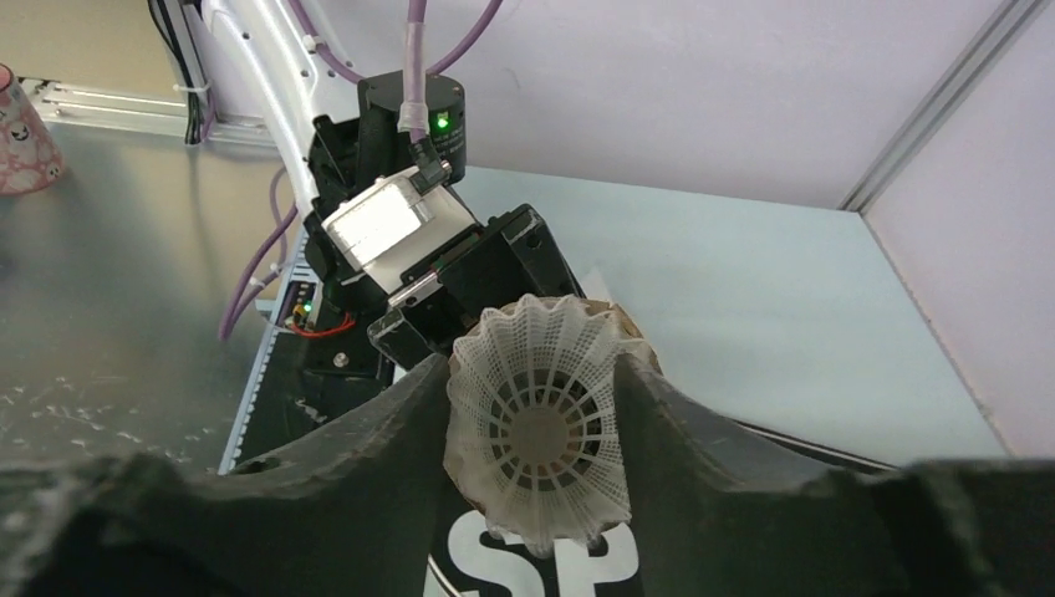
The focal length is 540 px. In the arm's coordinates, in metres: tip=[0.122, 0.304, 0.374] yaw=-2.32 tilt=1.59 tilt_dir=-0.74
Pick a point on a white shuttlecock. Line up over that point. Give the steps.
White shuttlecock: at (533, 460)
Spot straight below the gripper: (522, 385)
Offset right in the image ≈ 0.006 m
Offset up in the image ≈ -0.016 m
Image right, in the arm's axes = (cos(yaw), sin(yaw)) = (cos(-2.32), sin(-2.32)) = (-0.681, -0.732)
Image up, in the arm's axes = (-sin(yaw), cos(yaw)) = (0.732, -0.681)
Move = offset right × image right + offset up × image up = 0.006 × (-0.681, -0.732) + (-0.016) × (0.732, -0.681) = (-0.016, 0.007) m
Target = tip + move = (0.122, 0.304) + (-0.016, 0.007) = (0.106, 0.311) m
Distance to move = √((-0.016)² + 0.007²) = 0.017 m
Lined up before moving (within 0.02 m)? 0.017 < 0.02, so yes
